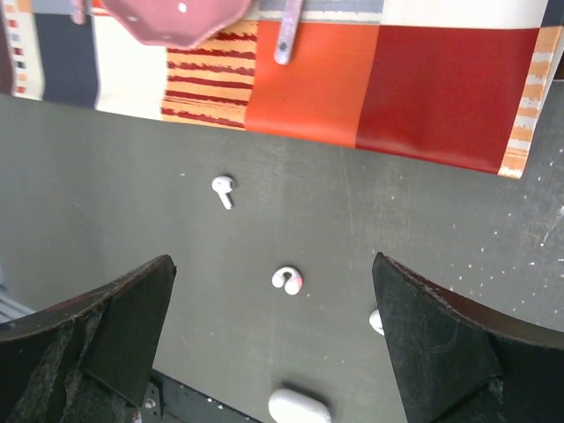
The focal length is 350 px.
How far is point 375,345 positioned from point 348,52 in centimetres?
24.3

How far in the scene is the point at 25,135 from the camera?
0.44 meters

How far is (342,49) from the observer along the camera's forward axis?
0.24 metres

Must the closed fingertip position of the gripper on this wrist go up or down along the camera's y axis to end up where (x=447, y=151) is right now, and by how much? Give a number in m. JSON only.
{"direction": "up", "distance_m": 0.061}

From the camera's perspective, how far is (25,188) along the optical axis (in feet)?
1.56

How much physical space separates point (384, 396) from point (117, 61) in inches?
16.08

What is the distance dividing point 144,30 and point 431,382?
325mm

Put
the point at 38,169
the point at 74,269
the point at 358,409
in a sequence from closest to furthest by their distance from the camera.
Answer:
1. the point at 358,409
2. the point at 38,169
3. the point at 74,269

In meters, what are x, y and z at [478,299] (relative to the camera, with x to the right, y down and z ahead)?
(0.147, 0.063, 0.256)

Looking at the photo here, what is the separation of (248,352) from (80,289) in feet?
0.92

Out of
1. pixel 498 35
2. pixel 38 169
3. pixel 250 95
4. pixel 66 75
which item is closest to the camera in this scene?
pixel 498 35

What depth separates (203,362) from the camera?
0.42 meters

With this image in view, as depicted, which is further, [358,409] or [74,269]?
[74,269]

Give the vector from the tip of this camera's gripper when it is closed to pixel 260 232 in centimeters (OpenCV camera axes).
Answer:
(-1.6, -0.3, 17.5)

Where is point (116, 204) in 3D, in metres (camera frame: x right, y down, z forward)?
(-0.192, -0.011, 0.400)

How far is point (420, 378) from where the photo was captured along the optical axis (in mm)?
99

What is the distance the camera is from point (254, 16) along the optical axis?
0.26m

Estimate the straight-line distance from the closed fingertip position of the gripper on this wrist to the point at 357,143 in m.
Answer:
0.13

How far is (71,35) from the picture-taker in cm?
34.9

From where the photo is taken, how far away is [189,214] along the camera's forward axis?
0.36 m

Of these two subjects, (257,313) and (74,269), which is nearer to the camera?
(257,313)

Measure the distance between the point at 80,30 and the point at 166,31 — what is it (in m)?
0.12

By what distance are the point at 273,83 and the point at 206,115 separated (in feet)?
0.22

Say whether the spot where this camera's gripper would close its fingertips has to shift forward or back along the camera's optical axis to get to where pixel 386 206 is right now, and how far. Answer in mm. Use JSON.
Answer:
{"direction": "forward", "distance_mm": 116}

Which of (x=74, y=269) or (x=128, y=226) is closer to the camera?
(x=128, y=226)

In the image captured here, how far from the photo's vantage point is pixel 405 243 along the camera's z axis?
267mm

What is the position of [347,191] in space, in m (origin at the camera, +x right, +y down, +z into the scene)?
(0.052, -0.018, 0.275)
